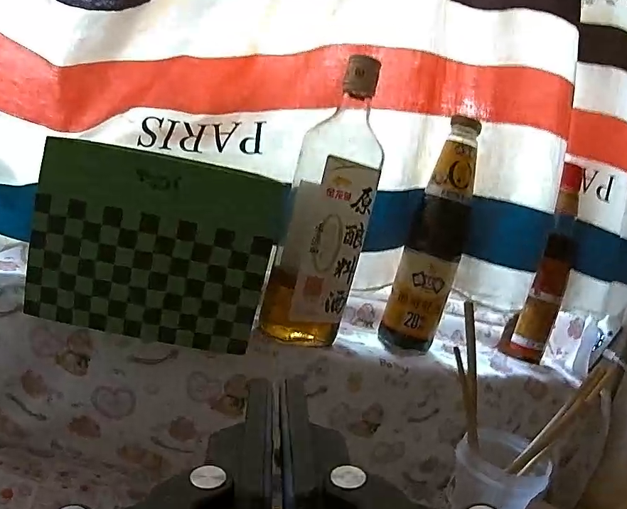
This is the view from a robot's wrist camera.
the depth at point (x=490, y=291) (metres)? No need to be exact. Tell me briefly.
From the lens, point (x=490, y=291) is about 0.42 metres away.
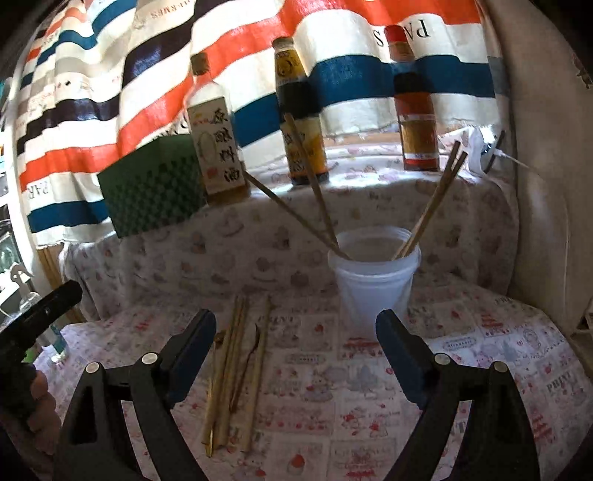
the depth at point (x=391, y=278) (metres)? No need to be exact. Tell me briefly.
From the lens, point (x=391, y=278) is about 0.19 metres away.
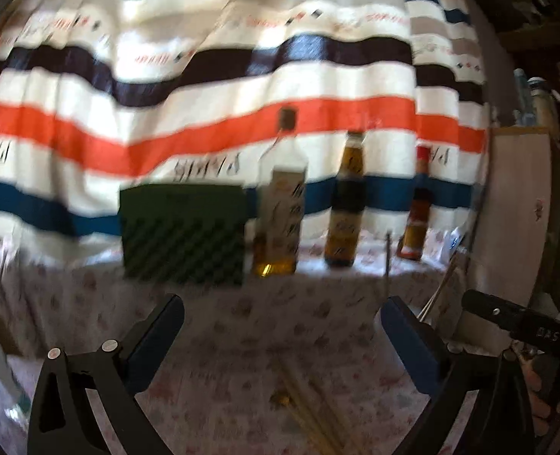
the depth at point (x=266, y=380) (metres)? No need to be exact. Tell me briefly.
From the lens, point (x=266, y=380) is about 0.31 metres away.
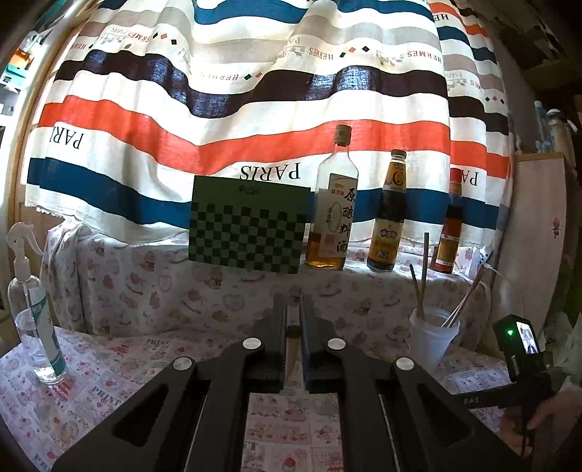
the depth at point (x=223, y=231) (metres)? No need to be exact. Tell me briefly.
From the lens, point (x=223, y=231) is about 0.32 metres away.
